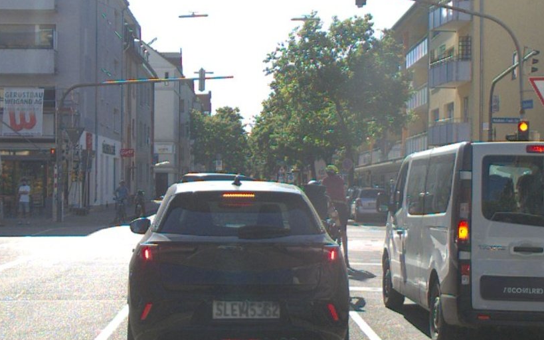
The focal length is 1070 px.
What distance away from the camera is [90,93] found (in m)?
53.4

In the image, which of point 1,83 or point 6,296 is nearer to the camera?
point 6,296

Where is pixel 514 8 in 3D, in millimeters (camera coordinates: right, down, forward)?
(11363, -7208, 50975)

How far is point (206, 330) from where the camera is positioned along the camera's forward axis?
26.0 feet

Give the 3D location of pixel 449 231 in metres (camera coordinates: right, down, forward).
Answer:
(1.69, 0.56, 10.34)

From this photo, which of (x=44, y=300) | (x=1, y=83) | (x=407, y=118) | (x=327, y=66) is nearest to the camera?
(x=44, y=300)

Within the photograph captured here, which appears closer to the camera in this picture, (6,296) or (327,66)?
(6,296)

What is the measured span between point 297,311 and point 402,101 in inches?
2082

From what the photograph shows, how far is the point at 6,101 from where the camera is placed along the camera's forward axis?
47825mm

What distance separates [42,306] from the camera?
44.4 feet

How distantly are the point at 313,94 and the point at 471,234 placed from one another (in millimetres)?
48863

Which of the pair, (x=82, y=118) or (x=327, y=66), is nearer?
(x=82, y=118)

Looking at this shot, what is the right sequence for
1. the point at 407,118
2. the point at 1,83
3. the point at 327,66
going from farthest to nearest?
the point at 407,118 > the point at 327,66 > the point at 1,83

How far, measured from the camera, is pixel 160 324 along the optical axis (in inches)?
319

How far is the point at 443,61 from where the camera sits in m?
58.7

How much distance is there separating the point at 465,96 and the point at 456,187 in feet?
147

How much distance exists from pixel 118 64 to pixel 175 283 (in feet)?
193

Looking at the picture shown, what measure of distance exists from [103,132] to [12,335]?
4809cm

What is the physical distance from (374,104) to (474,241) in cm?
4779

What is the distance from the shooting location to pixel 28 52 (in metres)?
49.0

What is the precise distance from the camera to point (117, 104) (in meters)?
63.9

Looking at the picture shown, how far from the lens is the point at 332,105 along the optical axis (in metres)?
63.1

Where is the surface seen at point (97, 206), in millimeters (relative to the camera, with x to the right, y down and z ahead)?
(-9119, 1821, 55808)
